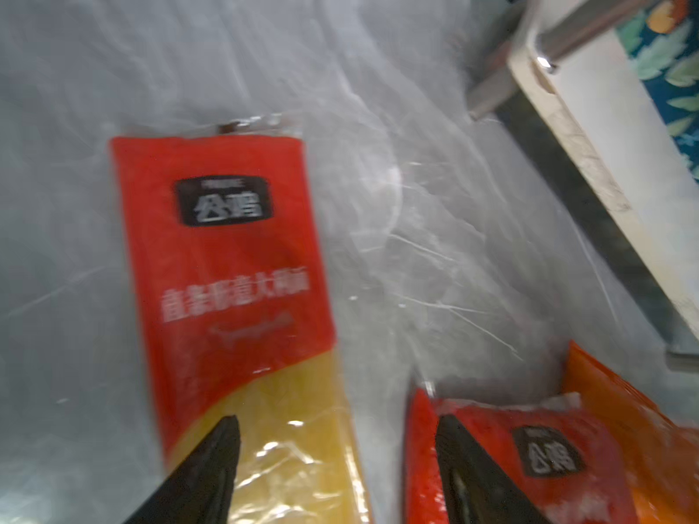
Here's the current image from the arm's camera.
Q1. Suppose a hand presses on the camera-view left side of the red spaghetti pack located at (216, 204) and shoves it sideways; will the red spaghetti pack go away from the gripper or toward the gripper?
A1. Toward the gripper.

Q2. As the wrist camera sees it, which direction, left or right, takes the gripper away from contact with the red spaghetti pack?
A2. Right.

Q3. With pixel x increasing to the right, is the orange bag located at (688, 477)'s x-coordinate minus the image centre's x negative or positive?
A3. Positive.

